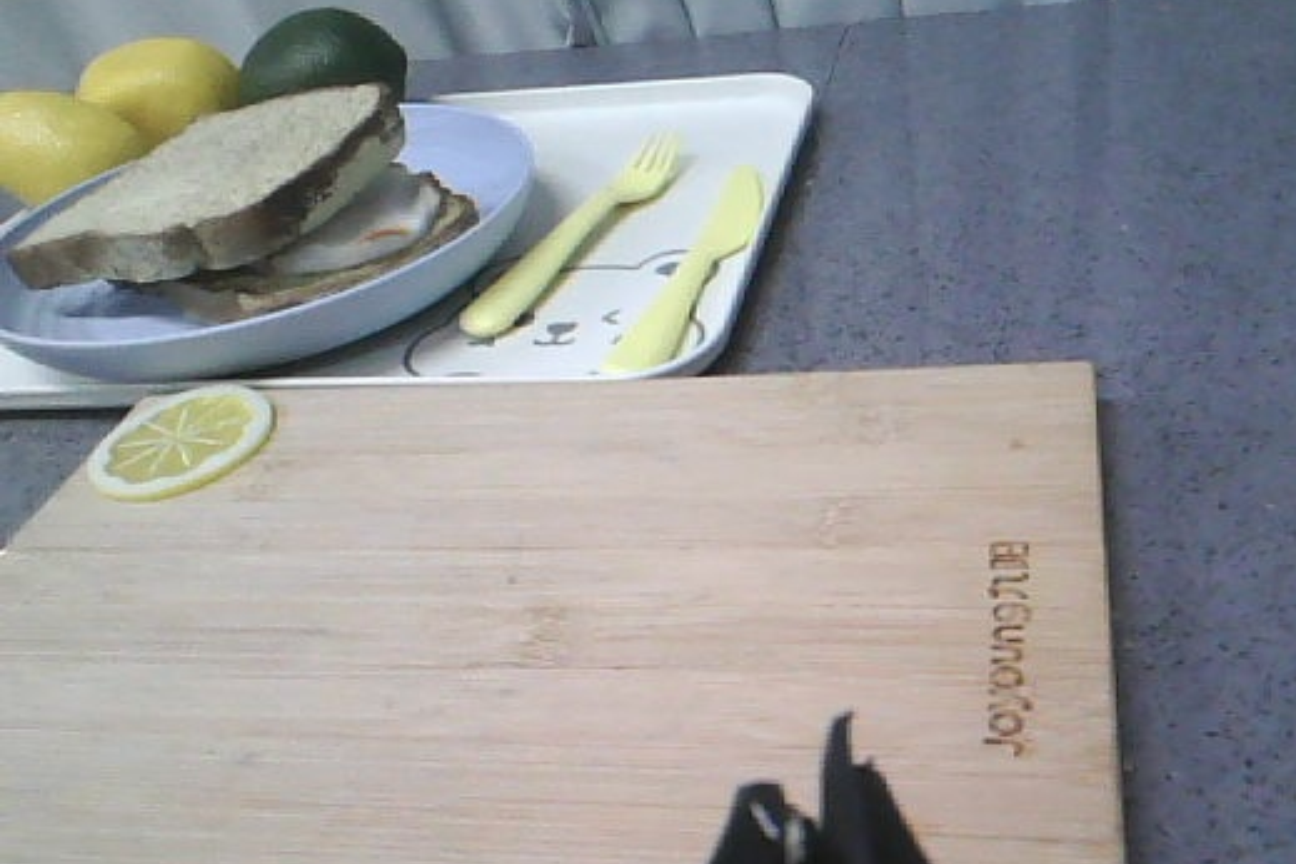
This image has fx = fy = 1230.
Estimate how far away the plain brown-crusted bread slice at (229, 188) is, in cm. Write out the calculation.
True size ≈ 14.6 cm
Edges: (59, 284), (391, 99)
Apparent size = √((391 - 59)² + (284 - 99)²) = 380 px
Distance = focal length × true size / apparent size = 1230 × 14.6 / 380 = 47.3 cm
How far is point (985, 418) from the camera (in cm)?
35.8
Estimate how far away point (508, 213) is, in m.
0.474
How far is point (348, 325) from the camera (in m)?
0.437
